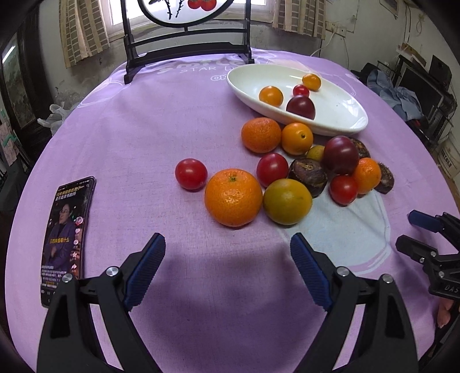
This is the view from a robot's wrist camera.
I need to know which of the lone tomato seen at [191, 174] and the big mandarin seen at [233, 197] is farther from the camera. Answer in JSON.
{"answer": "lone tomato"}

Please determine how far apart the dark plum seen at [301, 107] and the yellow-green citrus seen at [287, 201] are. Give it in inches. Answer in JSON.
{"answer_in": 5.4}

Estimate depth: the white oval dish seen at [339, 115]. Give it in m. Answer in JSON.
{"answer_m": 0.255}

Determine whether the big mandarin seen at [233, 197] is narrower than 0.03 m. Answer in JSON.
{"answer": false}

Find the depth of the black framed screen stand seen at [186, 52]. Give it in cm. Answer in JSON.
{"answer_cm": 38.7}

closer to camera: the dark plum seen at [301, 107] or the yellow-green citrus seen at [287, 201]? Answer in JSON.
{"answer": "yellow-green citrus"}

